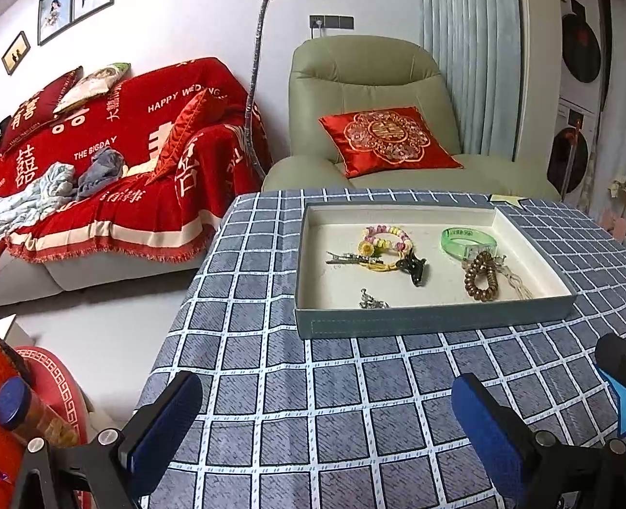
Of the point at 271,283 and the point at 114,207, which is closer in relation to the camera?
the point at 271,283

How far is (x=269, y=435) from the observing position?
178mm

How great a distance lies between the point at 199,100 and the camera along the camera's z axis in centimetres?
89.8

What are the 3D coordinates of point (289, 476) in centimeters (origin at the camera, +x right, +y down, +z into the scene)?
(-1.7, 13.9, 15.1)

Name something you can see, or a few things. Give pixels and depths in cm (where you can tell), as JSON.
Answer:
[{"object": "green bangle", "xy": [467, 242]}, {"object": "green armchair", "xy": [370, 102], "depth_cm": 116.8}, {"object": "bottle", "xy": [7, 407]}, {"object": "grey-green tray", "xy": [428, 317], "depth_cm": 23.1}, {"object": "table", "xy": [322, 441], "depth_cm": 17.2}, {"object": "red-covered sofa", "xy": [146, 205], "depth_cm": 91.1}]

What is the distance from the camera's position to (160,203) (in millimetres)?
910

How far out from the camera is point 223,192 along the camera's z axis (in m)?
0.901

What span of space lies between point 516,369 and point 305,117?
1217 millimetres

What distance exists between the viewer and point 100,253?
936 millimetres

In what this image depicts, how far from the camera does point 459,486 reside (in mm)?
129

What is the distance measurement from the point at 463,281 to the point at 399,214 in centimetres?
14.7

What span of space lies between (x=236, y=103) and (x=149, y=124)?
0.462 meters

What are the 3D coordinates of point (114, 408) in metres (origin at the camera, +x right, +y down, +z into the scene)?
(-0.686, 0.494, 0.747)

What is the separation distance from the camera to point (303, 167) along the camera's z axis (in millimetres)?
862

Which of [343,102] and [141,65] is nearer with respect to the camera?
[343,102]

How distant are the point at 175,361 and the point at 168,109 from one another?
1.476 m

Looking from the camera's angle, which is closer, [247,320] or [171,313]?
[247,320]

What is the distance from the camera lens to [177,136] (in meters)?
0.952
